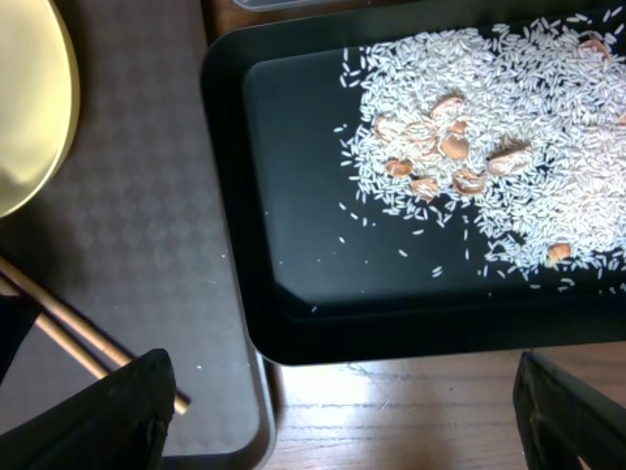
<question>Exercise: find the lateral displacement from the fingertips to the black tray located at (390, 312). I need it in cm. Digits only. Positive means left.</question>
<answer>-3</answer>
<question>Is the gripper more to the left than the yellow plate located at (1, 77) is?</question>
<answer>No</answer>
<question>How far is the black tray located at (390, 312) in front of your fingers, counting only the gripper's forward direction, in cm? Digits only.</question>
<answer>16</answer>
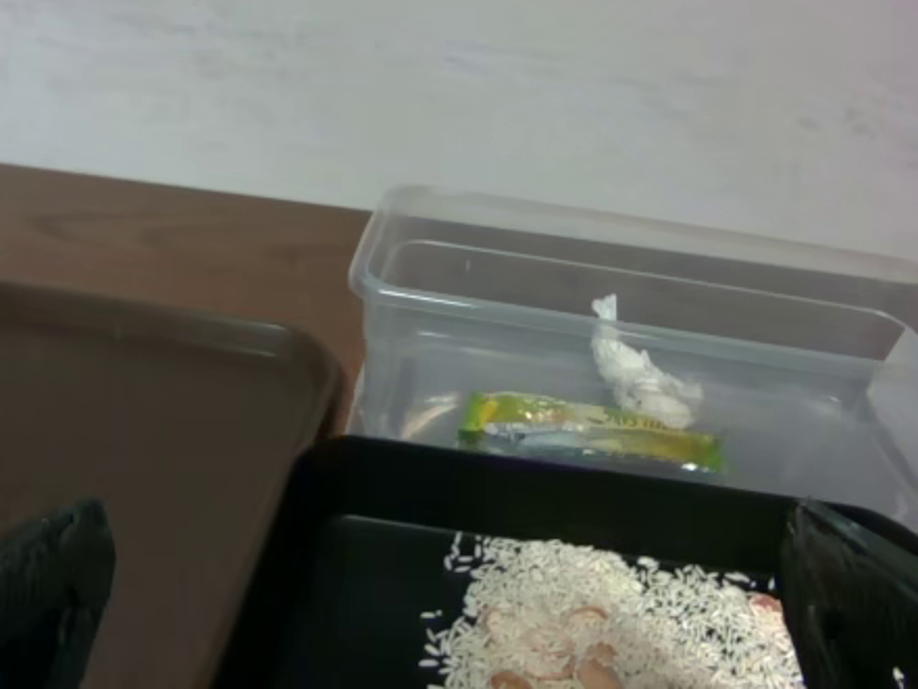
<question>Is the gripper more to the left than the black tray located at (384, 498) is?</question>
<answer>No</answer>
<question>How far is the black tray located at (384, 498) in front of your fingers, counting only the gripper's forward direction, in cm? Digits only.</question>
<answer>17</answer>
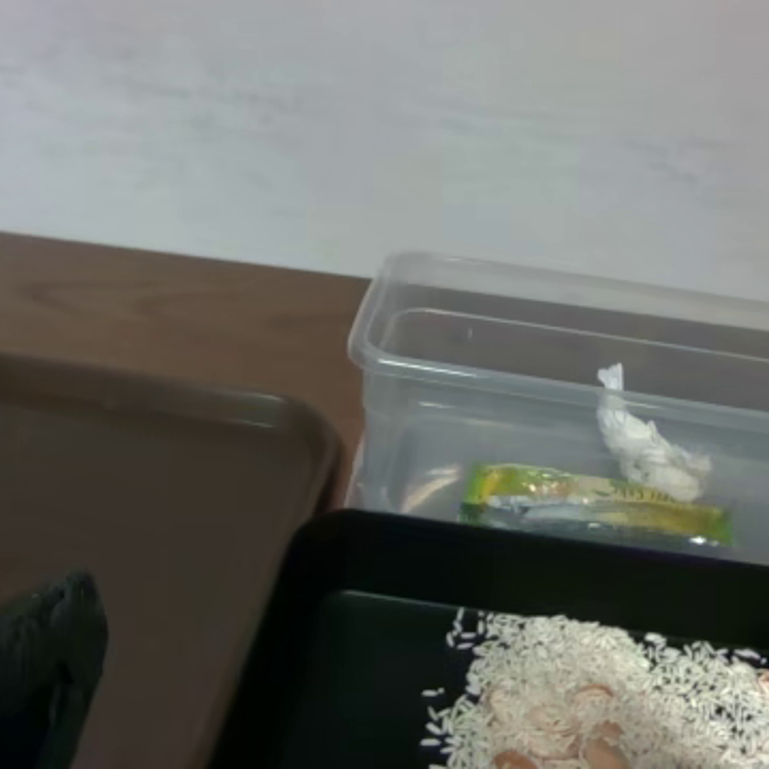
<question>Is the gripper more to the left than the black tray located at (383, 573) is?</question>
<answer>No</answer>
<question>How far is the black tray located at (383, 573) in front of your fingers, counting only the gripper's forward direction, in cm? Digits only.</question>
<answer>17</answer>
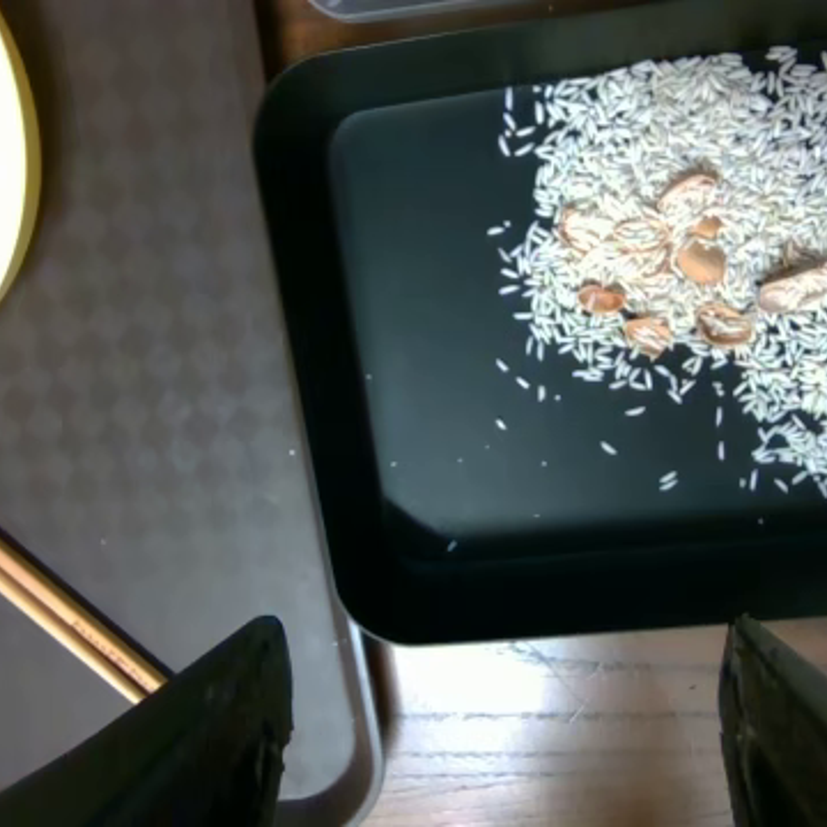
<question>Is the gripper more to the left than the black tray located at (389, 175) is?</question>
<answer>No</answer>
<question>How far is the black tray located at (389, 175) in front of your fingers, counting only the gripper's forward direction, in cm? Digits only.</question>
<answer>19</answer>
